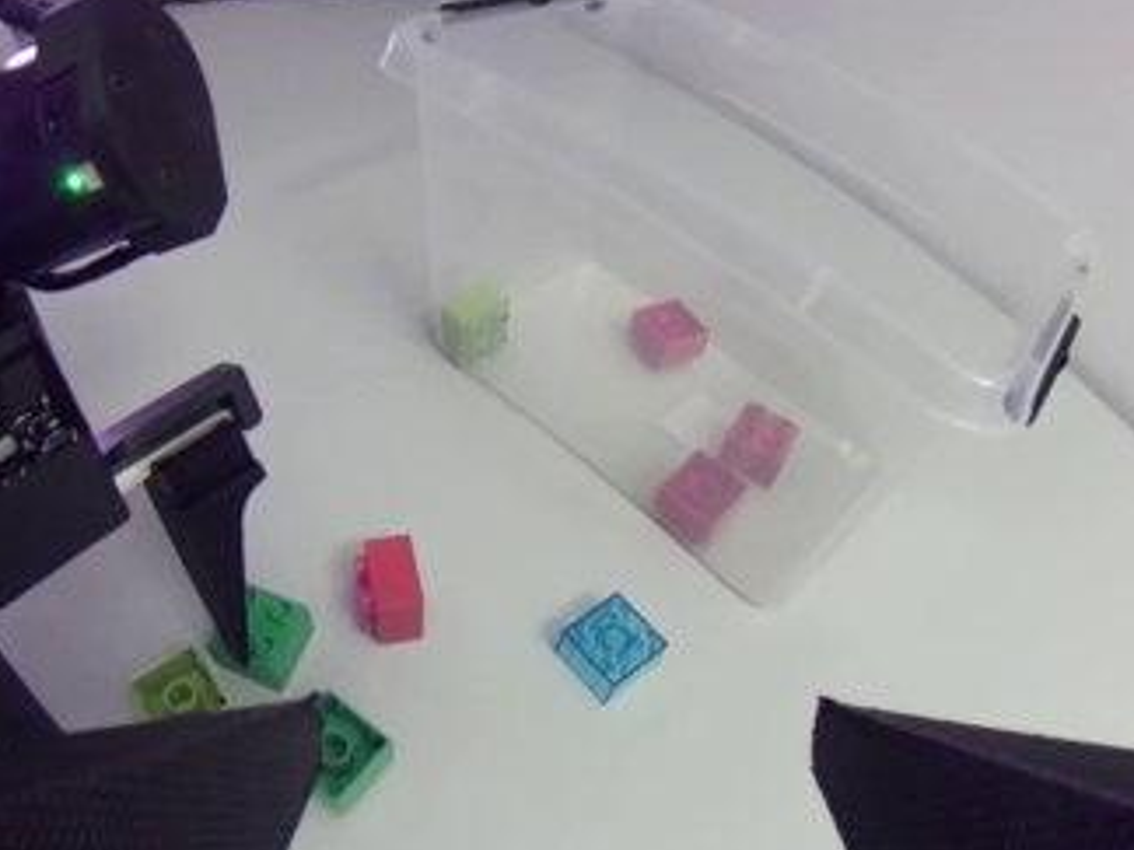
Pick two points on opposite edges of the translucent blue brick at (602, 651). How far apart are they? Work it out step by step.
Real size: about 3.4 cm
Endpoints: (579, 673), (641, 617)
Size in the image = sqrt((641 - 579)^2 + (673 - 617)^2) = 84 px
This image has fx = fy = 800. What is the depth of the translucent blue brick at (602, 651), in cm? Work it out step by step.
Distance = focal length * real size / size in the image = 800 * 3.4 / 84 = 32.4 cm
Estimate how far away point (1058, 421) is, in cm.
49.4
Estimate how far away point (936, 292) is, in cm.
35.6
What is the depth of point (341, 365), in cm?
40.3
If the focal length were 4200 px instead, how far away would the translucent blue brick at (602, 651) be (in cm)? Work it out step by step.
Distance = focal length * real size / size in the image = 4200 * 3.4 / 84 = 170.0 cm
